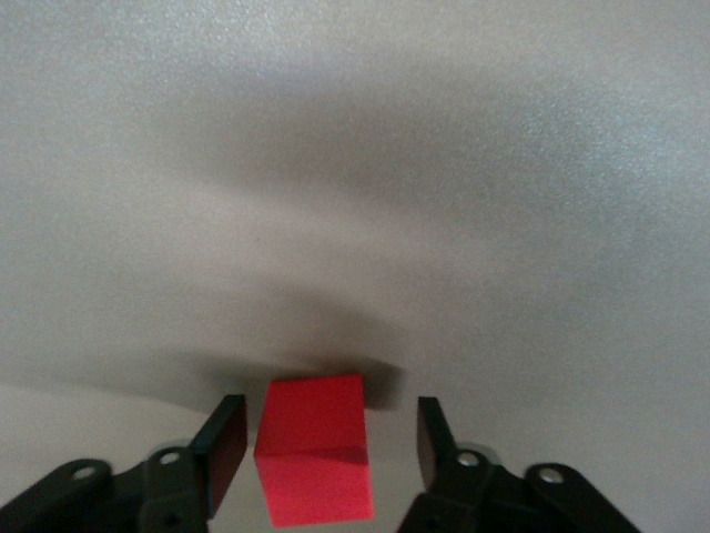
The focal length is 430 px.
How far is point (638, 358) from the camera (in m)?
0.156
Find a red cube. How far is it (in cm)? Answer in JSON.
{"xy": [314, 454], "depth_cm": 12.6}
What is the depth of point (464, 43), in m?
0.116
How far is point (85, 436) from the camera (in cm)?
16.9
